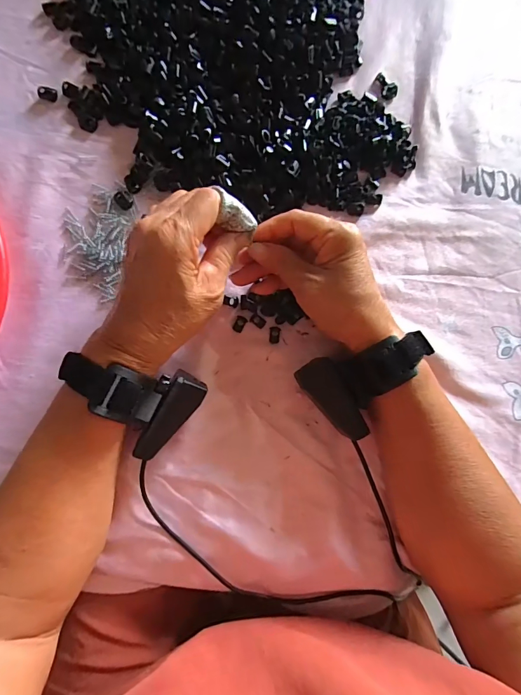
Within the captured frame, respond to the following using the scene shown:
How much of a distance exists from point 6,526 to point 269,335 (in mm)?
231

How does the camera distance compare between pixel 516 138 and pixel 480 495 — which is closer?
pixel 480 495

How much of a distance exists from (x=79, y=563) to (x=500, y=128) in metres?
0.534

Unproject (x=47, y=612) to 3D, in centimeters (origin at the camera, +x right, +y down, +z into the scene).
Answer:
(-14.2, 17.7, 25.6)

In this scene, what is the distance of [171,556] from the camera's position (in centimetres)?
31.0

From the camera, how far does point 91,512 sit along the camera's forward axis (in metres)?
0.263

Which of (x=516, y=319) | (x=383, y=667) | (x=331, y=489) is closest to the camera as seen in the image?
(x=383, y=667)

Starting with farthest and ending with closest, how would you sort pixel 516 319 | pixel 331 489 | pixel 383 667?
pixel 516 319, pixel 331 489, pixel 383 667

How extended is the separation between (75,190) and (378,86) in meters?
0.308

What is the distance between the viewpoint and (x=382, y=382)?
286 millimetres

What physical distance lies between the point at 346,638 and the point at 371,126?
431 millimetres

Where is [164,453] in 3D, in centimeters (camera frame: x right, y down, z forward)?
(-7.9, 8.8, 31.7)

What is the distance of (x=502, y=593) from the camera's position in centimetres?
26.1

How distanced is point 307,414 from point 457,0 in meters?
0.458

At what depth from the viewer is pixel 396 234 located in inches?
14.31

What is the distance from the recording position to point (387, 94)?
1.249 ft

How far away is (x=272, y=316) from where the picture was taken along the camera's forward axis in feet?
1.123

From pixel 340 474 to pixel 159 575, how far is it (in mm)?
169

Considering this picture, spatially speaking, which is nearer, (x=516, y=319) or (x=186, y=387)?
(x=186, y=387)

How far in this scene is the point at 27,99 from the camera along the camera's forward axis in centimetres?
34.7

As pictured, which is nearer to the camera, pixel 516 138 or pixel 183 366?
pixel 183 366

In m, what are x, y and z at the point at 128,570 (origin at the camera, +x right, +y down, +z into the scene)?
(-0.108, 0.181, 0.312)

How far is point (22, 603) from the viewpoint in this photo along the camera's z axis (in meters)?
0.242
